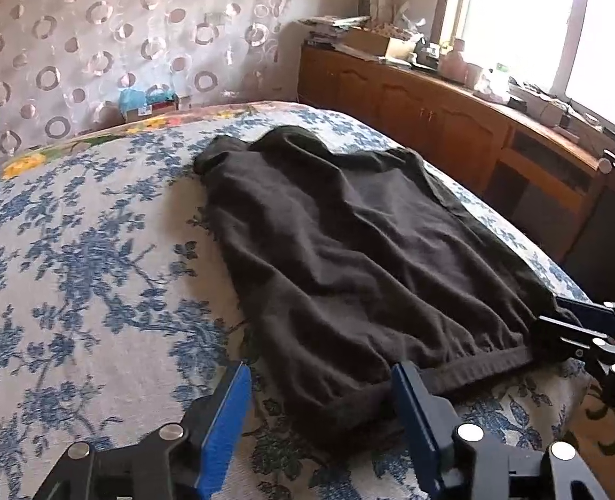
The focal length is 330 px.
Checking the wooden cabinet located at x=462, y=133 against the bed located at x=78, y=304, the farther from the camera turns out to be the wooden cabinet.
Going straight from the surface at x=320, y=298 to the bed located at x=78, y=304 covers 14.4 cm.
The wooden cabinet located at x=462, y=133 and the pants located at x=361, y=272 are 131.0 cm apart.
